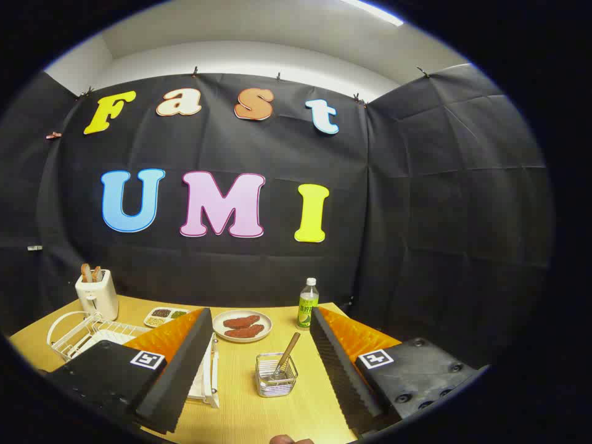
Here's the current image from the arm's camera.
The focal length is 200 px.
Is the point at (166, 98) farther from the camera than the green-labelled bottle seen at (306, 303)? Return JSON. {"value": true}
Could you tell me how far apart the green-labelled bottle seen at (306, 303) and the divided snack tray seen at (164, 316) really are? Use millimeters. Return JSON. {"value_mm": 487}
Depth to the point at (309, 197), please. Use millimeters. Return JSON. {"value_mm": 941}
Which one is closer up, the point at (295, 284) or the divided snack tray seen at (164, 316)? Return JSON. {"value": "divided snack tray seen at (164, 316)"}
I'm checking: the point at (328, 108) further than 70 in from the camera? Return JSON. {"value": false}
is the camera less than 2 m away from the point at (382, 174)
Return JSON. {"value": true}
